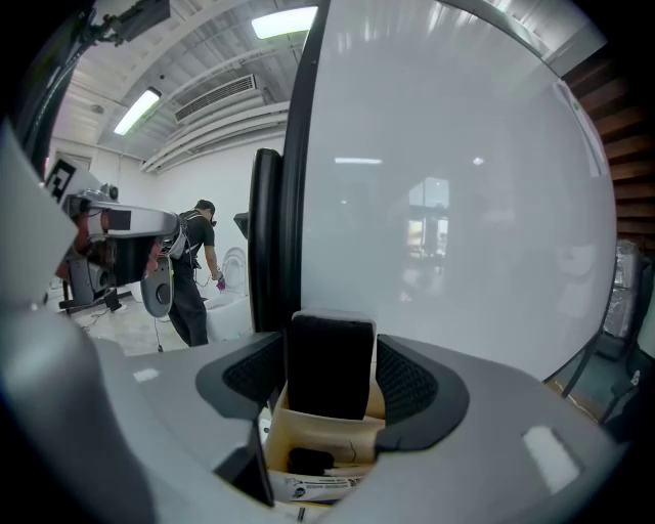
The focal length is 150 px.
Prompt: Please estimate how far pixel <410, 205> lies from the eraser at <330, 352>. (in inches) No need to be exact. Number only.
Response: 4

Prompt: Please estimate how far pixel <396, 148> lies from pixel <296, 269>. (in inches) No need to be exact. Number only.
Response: 5

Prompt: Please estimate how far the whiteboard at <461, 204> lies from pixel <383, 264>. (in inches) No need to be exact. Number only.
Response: 3

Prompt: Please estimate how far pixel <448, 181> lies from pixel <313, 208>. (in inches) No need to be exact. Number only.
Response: 4

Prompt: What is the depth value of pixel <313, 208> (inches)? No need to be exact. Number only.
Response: 4

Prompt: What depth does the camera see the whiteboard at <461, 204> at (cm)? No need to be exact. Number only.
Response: 10

